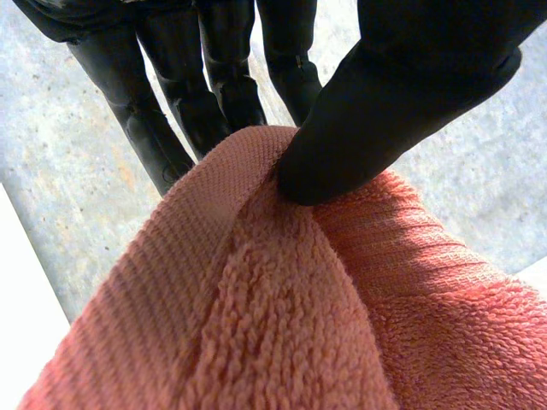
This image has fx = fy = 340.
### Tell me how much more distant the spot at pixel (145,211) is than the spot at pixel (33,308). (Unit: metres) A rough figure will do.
It's 0.11 m deeper.

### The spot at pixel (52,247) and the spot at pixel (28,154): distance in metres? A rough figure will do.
Around 0.19 m, point to point.

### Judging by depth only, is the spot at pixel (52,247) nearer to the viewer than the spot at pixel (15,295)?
Nope

